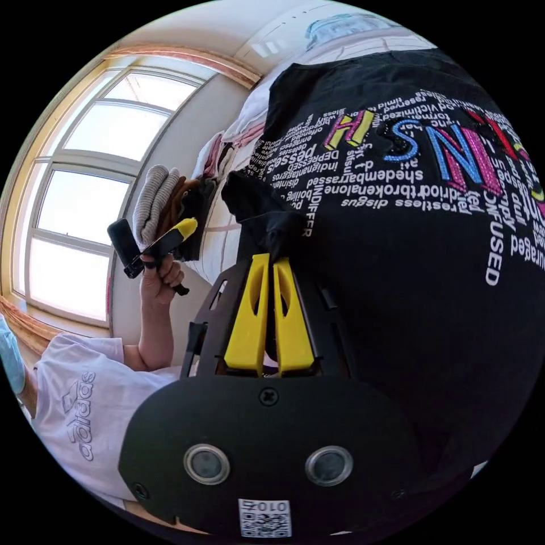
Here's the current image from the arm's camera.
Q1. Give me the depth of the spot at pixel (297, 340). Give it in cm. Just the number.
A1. 6.8

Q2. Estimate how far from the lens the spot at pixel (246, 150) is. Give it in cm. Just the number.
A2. 40.8

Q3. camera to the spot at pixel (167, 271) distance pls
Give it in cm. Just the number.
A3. 24.7

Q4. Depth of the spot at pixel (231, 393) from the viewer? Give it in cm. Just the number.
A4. 4.5

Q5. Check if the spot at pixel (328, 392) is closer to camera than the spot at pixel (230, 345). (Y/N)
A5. Y.

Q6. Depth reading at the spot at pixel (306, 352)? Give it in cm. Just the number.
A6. 6.4

